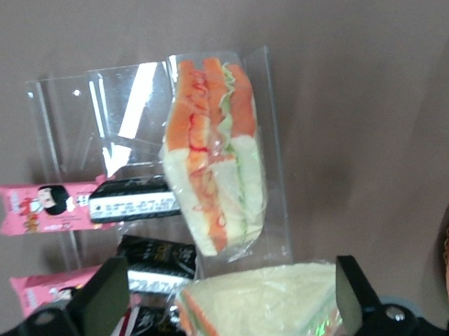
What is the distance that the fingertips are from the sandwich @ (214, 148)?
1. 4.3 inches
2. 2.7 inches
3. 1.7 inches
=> 2
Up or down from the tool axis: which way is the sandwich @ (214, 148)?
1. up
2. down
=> 1
